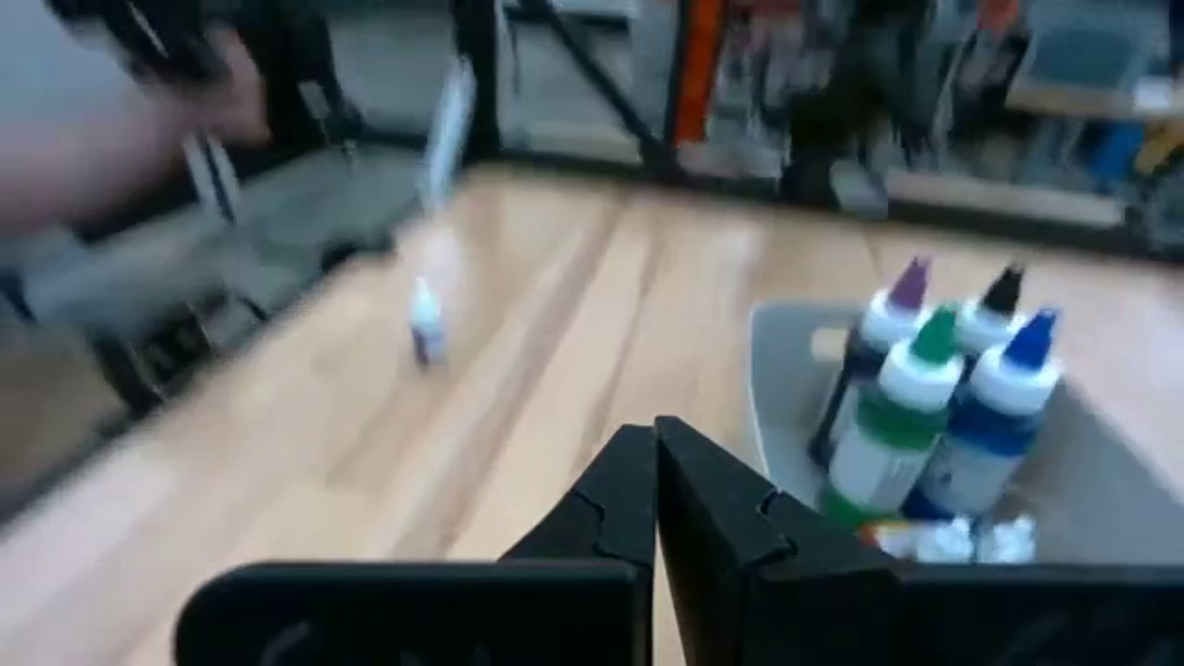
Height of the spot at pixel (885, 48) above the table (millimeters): 185
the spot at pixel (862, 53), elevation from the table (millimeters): 180
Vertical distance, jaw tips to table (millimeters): 157
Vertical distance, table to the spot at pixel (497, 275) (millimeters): 0
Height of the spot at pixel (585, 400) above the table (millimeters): 0
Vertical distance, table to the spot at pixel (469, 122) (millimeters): 64
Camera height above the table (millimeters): 231
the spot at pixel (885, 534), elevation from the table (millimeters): 24
